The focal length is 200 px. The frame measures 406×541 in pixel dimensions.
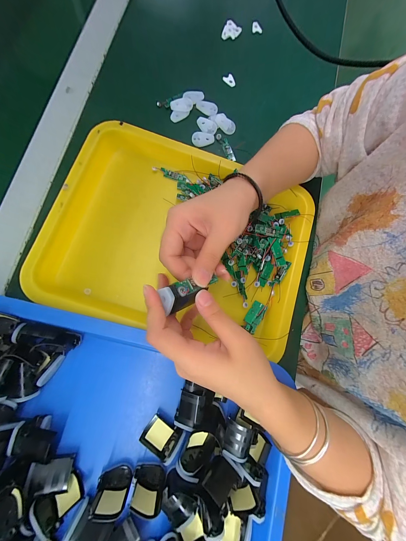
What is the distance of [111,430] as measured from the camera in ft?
0.801

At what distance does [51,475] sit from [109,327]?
169 mm

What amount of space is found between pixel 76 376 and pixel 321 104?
1.463 feet

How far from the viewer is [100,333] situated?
227 mm

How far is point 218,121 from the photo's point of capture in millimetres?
330

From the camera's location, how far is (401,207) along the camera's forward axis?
0.597 feet

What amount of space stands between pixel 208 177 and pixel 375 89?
0.641 ft

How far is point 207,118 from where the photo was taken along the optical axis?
13.01 inches

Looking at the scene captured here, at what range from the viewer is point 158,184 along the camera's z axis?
0.305m

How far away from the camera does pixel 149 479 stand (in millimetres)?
233

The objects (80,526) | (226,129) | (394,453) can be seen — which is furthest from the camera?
(226,129)

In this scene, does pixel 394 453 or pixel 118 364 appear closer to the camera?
pixel 394 453

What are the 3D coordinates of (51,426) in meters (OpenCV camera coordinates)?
(-0.173, 0.178, 0.231)

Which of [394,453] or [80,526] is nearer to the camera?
[394,453]

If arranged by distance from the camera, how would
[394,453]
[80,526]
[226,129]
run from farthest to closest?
[226,129], [80,526], [394,453]

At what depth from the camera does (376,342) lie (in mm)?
201

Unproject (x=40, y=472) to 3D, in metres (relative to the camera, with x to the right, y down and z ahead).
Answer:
(-0.176, 0.218, 0.219)

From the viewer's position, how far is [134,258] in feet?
0.957

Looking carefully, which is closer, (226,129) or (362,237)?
(362,237)

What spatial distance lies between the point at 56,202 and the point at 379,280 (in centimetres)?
37.5

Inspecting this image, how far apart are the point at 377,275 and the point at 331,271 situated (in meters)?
0.052

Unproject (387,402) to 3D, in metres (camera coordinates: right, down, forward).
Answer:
(0.174, 0.124, 0.190)
